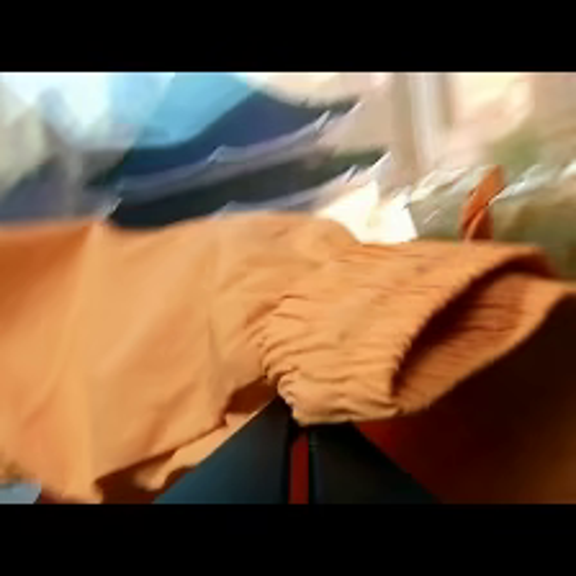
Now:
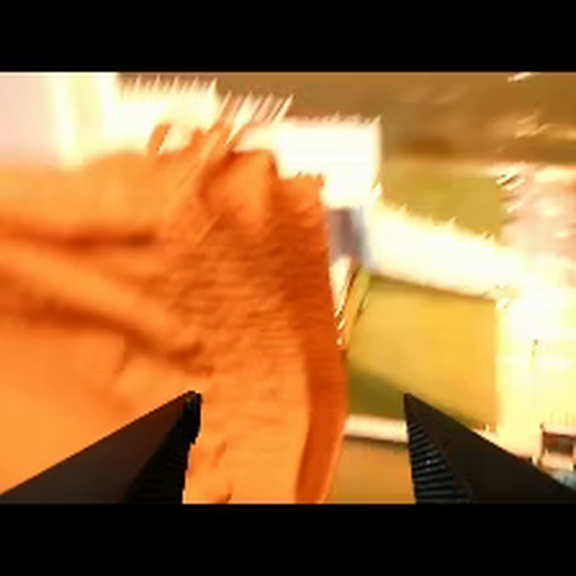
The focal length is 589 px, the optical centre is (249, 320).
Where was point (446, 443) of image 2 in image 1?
on the gripper
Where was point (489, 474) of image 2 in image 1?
on the gripper
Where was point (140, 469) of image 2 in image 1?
on the gripper
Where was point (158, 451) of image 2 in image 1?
on the gripper
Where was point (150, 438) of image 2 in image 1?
on the gripper
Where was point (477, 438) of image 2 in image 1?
on the gripper
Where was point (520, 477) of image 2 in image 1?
on the gripper
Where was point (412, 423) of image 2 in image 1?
on the gripper
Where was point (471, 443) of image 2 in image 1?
on the gripper
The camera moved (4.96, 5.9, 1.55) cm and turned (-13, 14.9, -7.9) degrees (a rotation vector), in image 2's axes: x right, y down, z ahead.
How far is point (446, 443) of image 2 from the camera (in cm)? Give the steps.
In image 1: it moves with the camera, so can't triangulate
Estimated depth ≈ 13.0 cm
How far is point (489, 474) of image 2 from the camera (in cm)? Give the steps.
In image 1: it moves with the camera, so can't triangulate
Estimated depth ≈ 11.4 cm
